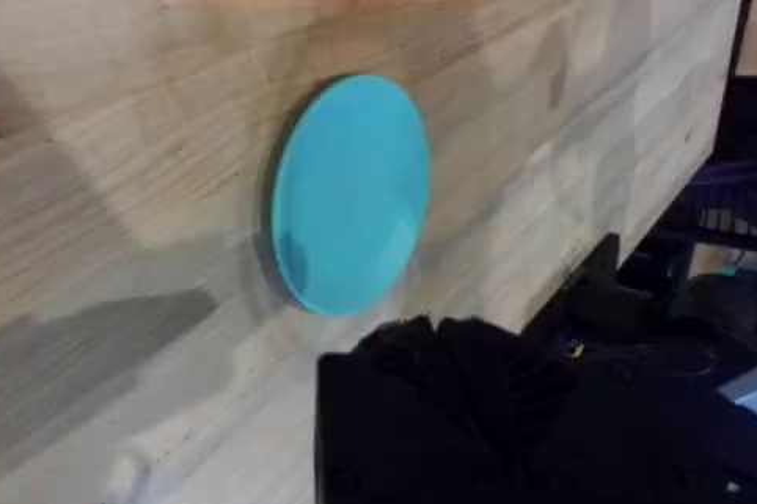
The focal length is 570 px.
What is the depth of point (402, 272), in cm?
33.7
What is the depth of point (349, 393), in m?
0.149
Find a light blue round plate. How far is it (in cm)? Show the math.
Location: (355, 162)
Edge pixels: (350, 77), (350, 313)
Size in pixels = 313 − 77 = 236 px
Physical size ≈ 11.4 cm
Distance = focal length × physical size / size in pixels = 570 × 11.4 / 236 = 27.5 cm
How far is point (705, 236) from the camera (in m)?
1.537
